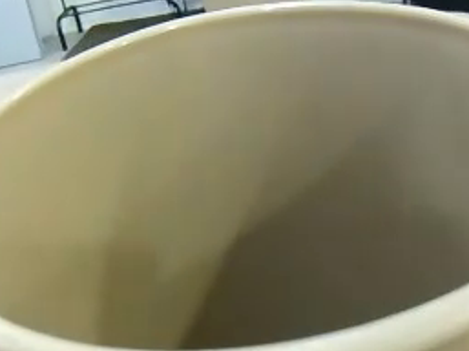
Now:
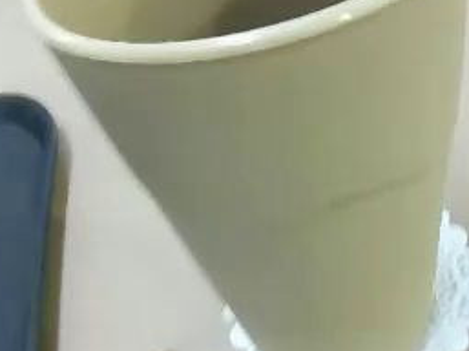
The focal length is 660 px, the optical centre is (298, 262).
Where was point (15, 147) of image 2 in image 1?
out of view
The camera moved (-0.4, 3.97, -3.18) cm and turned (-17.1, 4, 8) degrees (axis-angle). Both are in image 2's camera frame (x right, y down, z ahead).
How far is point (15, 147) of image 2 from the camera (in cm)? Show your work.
In image 1: out of view, so can't triangulate
Depth by eye ~ 32.6 cm
